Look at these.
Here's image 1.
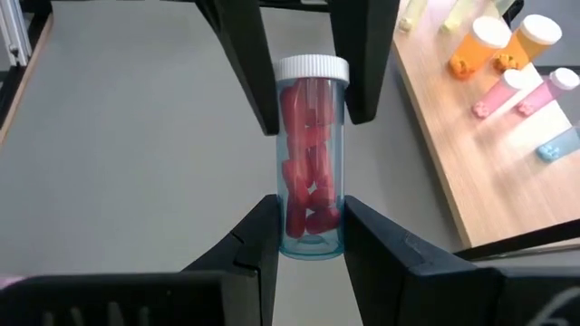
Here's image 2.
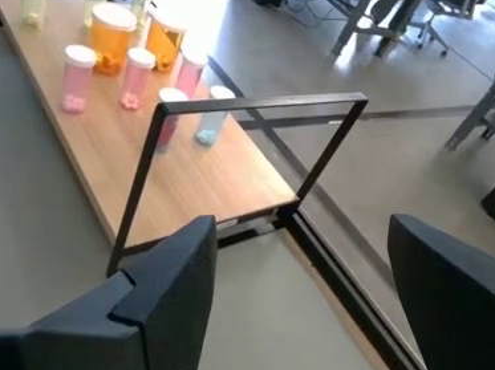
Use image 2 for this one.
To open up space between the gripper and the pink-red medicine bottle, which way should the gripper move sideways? Right.
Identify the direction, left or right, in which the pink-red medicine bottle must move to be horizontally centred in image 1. Left.
